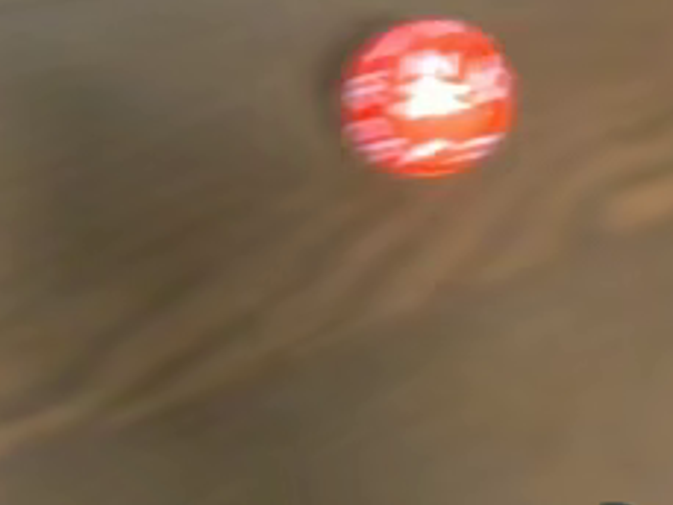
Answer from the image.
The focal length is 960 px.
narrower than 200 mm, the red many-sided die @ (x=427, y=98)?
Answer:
yes
